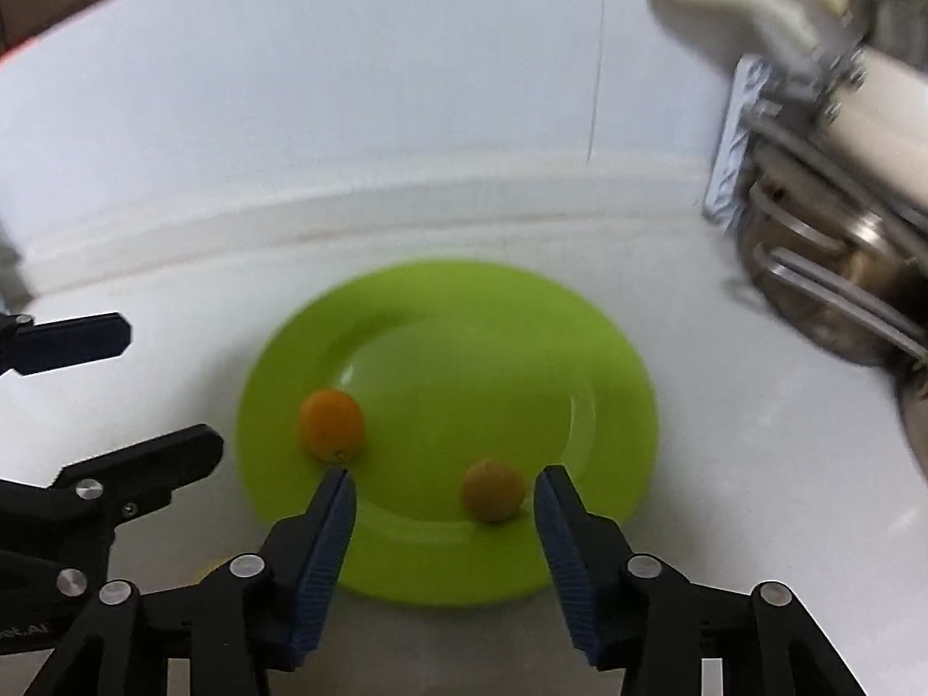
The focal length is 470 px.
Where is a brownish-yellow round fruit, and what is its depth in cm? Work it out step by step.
Position in the image: (495, 487)
Edges: (484, 522), (502, 462)
Size in pixels = √((502 − 484)² + (522 − 462)²) = 63 px
Real size ≈ 2.8 cm
Depth = focal length × real size ÷ size in pixels = 470 × 2.8 ÷ 63 = 20.9 cm
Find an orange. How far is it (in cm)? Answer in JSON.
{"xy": [330, 416], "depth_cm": 21.5}
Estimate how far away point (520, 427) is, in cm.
24.1
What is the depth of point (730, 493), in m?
0.21
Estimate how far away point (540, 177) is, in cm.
36.4
